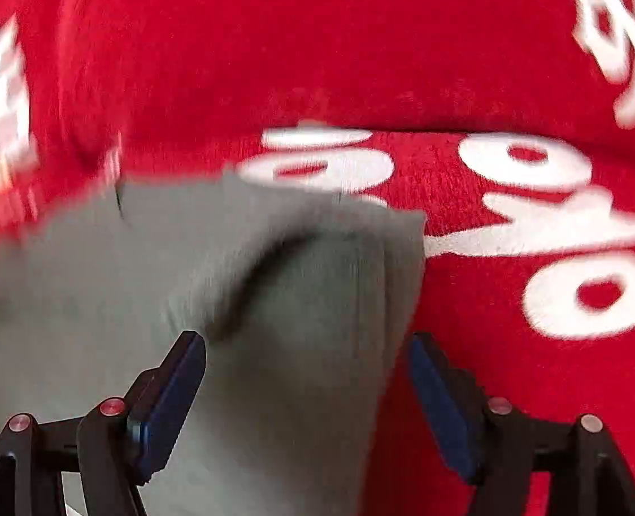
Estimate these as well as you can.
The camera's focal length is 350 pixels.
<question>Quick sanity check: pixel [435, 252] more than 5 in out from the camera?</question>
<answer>yes</answer>
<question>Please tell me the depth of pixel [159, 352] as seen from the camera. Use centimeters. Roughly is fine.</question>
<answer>roughly 18 cm</answer>
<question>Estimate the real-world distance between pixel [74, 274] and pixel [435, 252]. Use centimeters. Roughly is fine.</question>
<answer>roughly 28 cm</answer>
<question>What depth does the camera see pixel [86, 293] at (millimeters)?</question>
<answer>roughly 225 mm</answer>
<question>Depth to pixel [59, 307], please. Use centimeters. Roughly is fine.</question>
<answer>roughly 22 cm</answer>
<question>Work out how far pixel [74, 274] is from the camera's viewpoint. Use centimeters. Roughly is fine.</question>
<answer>roughly 24 cm</answer>
